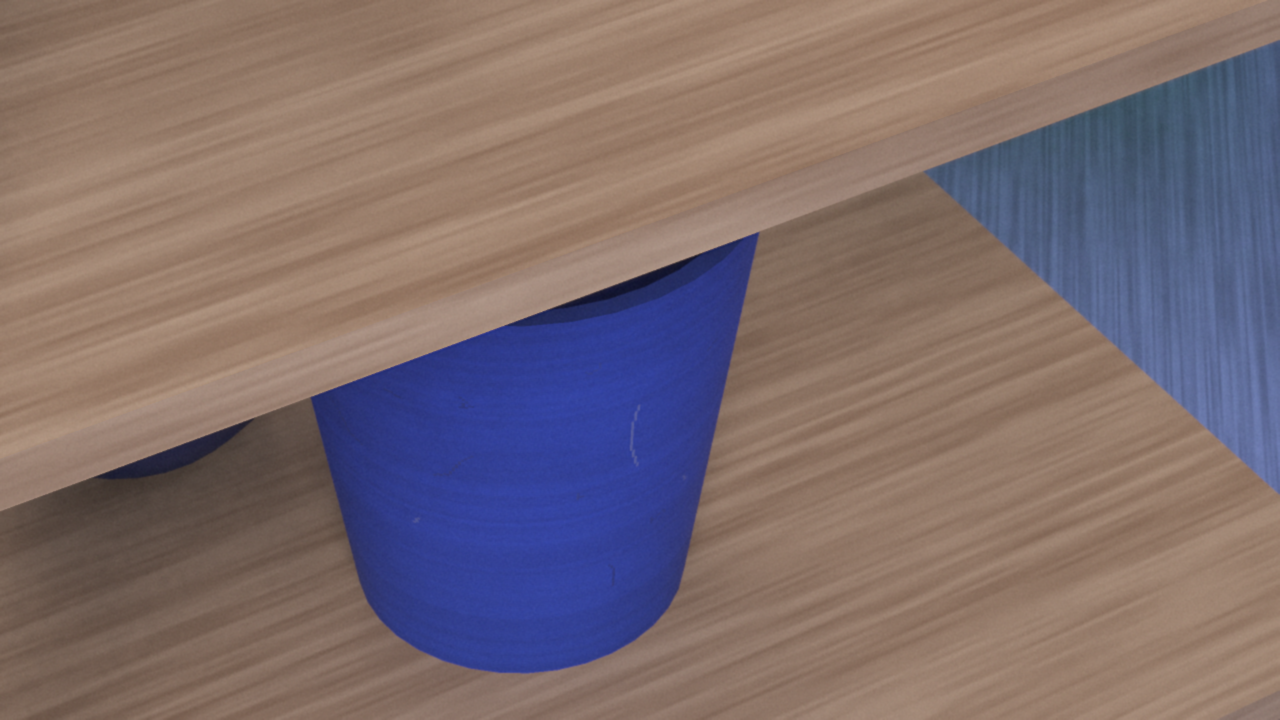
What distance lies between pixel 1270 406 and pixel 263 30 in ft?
0.732

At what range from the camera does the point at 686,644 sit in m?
0.499

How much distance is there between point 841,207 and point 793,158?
0.683 ft

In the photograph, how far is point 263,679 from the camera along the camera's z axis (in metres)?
0.493

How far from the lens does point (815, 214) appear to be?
580mm

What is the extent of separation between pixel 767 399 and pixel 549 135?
0.171m

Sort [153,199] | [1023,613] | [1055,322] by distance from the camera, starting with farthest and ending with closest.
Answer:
[1055,322] → [1023,613] → [153,199]

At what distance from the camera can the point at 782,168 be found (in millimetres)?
373

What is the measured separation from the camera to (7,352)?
0.347 meters

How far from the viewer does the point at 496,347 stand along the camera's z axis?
1.445 feet

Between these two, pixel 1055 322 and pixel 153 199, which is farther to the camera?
pixel 1055 322

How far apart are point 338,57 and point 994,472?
0.176m

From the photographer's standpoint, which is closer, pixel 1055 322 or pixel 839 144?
pixel 839 144

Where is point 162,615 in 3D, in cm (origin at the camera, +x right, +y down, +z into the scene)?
(-7.2, 3.9, 50.3)

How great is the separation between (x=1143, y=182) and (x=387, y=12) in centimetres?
23.7

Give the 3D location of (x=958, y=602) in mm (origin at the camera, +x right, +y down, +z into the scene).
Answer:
(48, 37, 506)

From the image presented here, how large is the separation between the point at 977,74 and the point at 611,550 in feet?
0.385

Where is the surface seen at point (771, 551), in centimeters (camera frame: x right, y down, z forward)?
(2.0, 3.0, 51.5)

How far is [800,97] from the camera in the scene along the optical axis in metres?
0.383

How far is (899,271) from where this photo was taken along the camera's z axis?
568 millimetres

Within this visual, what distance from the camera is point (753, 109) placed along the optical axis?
1.252ft

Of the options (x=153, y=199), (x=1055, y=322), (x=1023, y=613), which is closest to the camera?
(x=153, y=199)
